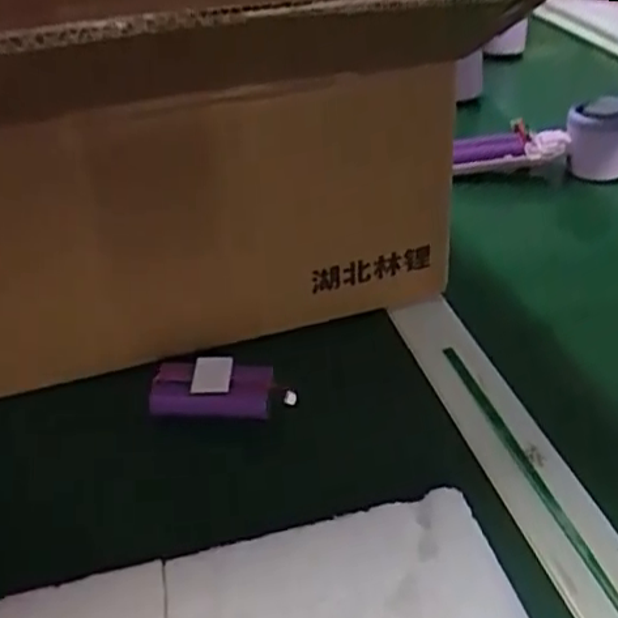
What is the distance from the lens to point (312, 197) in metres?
0.422

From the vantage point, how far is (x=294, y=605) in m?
0.318

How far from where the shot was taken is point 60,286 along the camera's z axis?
492 millimetres

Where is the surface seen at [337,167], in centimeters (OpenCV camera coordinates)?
(1.5, -7.5, 40.5)

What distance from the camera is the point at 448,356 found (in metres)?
0.465

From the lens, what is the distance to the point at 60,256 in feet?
1.517

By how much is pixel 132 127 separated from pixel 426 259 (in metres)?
0.204

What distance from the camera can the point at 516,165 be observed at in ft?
2.230

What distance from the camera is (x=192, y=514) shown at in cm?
50.5

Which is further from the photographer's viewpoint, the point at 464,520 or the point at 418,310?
the point at 418,310

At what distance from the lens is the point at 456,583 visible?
1.057 ft

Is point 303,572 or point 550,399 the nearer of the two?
point 303,572

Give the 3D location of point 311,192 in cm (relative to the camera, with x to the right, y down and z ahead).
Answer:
(0.1, -6.3, 41.6)

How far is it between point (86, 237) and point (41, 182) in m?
0.051

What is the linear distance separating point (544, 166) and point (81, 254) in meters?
0.435

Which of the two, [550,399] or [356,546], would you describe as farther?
[550,399]

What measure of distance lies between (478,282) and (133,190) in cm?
22.7

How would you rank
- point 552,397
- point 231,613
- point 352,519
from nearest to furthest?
point 231,613, point 352,519, point 552,397

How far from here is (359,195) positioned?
1.447ft

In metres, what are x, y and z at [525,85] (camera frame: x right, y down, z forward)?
(0.297, -0.306, 1.043)

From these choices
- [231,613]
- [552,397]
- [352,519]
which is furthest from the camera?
[552,397]

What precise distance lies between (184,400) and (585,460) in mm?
249

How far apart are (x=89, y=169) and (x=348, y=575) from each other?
23.1cm
